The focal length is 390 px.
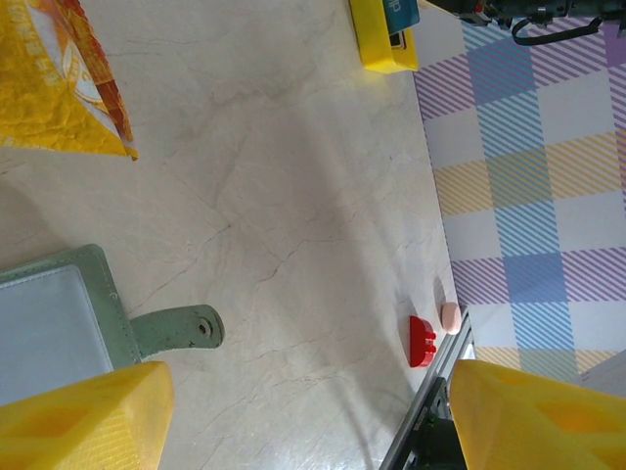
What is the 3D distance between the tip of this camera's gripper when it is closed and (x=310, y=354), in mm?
225

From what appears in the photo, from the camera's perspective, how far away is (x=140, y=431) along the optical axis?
0.077m

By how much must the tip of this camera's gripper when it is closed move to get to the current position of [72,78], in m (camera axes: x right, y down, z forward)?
(-0.078, -0.087, 0.032)

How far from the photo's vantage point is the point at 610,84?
1.766 feet

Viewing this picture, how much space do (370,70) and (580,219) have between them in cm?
41.3

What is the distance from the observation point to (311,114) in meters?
0.353

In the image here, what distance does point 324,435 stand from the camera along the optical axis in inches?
12.27

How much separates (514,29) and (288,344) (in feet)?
1.192

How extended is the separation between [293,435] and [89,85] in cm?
25.8

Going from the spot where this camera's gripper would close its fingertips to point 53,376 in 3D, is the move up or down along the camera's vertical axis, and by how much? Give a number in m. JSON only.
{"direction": "down", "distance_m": 0.022}

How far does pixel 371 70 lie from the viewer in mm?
479

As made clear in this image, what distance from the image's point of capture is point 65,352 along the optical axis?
158mm

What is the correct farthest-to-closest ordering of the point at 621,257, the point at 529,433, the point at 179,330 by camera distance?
1. the point at 621,257
2. the point at 179,330
3. the point at 529,433

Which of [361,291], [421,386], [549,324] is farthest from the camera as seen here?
[549,324]

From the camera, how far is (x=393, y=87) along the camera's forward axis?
0.538 m

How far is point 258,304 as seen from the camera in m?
0.268

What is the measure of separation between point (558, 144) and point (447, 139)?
0.552ft

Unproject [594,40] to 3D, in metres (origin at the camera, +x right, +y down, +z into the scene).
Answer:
(0.404, -0.276, 0.536)

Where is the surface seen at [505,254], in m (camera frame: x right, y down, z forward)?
(0.346, 0.031, 0.669)

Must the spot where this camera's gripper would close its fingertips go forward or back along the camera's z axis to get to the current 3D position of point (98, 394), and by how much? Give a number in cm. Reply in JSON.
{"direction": "back", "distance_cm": 1.9}

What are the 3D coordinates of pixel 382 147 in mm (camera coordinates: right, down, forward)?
(94, -111, 480)

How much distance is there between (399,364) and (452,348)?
0.712ft

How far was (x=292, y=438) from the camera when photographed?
28.1cm

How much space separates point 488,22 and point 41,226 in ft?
1.335

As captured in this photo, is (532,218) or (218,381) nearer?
(218,381)

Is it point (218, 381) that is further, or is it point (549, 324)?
point (549, 324)

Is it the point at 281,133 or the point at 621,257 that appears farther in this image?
the point at 621,257
